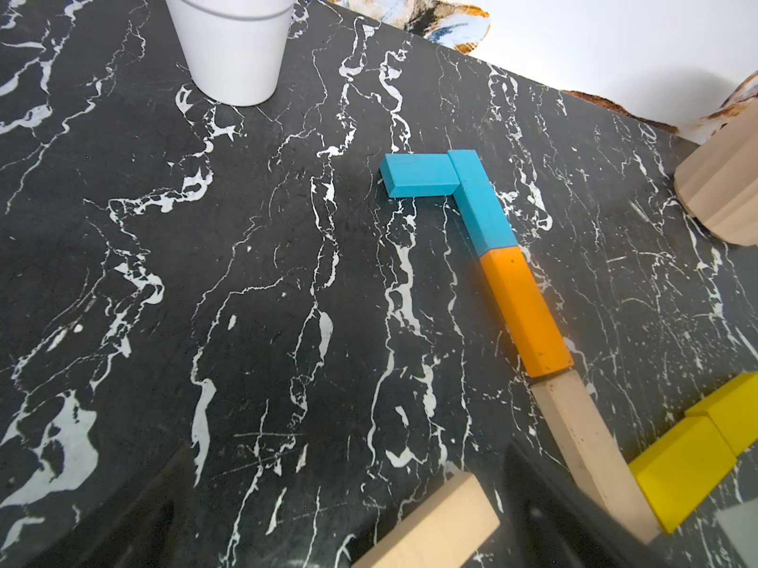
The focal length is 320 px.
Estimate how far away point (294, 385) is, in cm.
17.8
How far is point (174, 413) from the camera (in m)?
0.158
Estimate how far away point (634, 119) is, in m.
0.437
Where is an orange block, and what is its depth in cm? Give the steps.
Location: (527, 318)
Endpoints: (504, 320), (544, 301)
Size in pixels = sqrt((544 - 504)**2 + (320 - 301)**2) = 44 px
True size ~ 3.1 cm
Depth = focal length * true size / size in pixels = 320 * 3.1 / 44 = 22.5 cm
